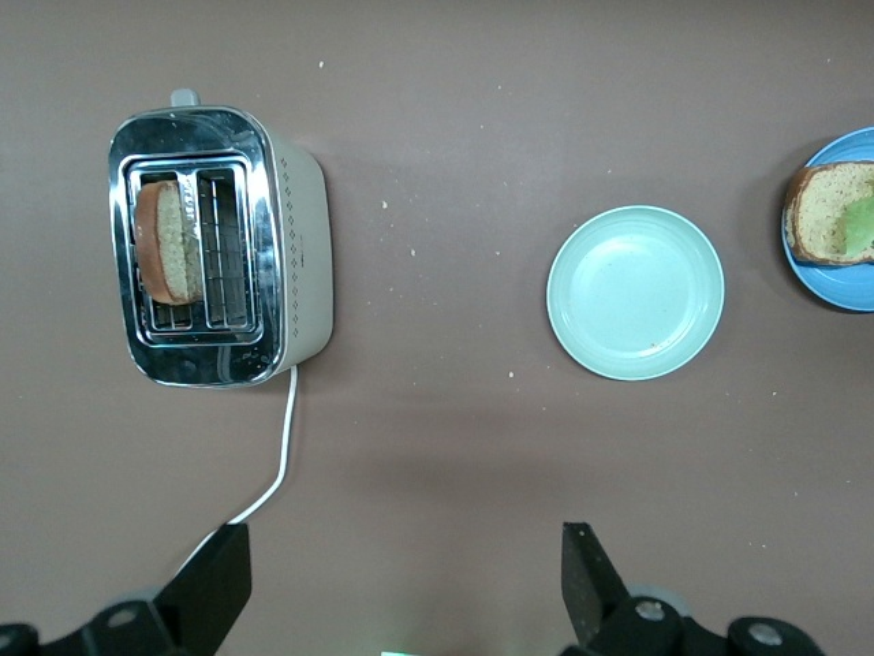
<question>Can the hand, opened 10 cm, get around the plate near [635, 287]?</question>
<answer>No</answer>
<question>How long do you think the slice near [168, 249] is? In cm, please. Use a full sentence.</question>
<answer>The longest visible dimension of the slice near [168, 249] is 10.0 cm.</answer>
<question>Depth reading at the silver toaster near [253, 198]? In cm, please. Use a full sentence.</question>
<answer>The silver toaster near [253, 198] is at a depth of 45.3 cm.</answer>
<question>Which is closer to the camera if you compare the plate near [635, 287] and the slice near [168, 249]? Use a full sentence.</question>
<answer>The nearer to the camera, of the plate near [635, 287] and the slice near [168, 249], is the slice.</answer>
